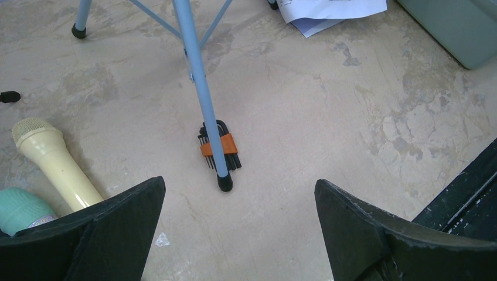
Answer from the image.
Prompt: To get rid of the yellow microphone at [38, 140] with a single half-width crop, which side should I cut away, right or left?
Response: left

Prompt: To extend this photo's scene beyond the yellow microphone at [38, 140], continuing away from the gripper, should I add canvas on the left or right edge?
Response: left

